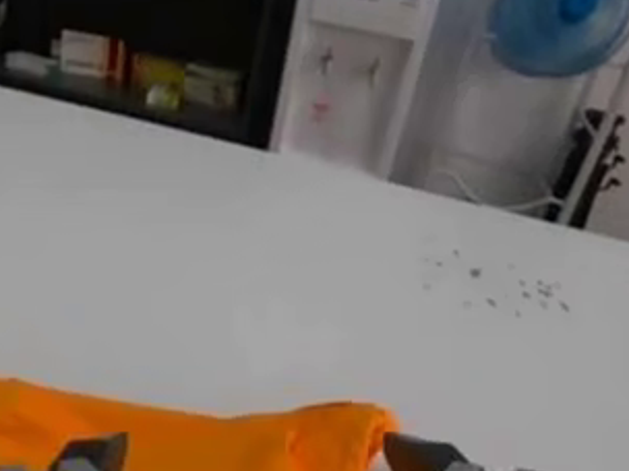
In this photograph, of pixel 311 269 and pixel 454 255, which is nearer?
pixel 311 269

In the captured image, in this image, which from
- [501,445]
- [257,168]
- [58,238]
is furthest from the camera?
[257,168]

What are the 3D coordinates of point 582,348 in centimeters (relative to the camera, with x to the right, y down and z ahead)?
(18.7, 8.1, 50.6)

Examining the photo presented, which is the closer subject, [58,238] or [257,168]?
[58,238]

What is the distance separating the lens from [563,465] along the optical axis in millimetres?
389

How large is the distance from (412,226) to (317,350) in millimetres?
227

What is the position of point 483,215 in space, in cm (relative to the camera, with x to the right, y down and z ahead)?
(15.9, -1.7, 68.5)

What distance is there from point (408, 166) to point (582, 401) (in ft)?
5.216

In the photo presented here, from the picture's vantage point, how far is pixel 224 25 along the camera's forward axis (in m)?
1.890

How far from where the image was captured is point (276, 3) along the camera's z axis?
5.451ft

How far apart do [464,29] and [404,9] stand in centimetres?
38.5

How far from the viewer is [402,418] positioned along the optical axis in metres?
0.392

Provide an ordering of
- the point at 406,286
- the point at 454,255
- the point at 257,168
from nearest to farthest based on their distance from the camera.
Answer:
the point at 406,286, the point at 454,255, the point at 257,168

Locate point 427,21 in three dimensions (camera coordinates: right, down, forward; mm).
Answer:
(230, -447, 1522)

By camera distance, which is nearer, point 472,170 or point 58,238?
point 58,238

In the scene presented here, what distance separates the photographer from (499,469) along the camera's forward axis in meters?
0.373

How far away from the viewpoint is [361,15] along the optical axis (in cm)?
151.5

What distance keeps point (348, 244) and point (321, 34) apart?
3.524 ft

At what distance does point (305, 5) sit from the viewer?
4.993 feet

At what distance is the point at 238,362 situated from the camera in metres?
0.402

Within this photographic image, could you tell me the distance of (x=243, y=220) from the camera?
1.858ft

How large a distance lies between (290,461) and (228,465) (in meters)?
0.030

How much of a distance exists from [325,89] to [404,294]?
3.812 ft
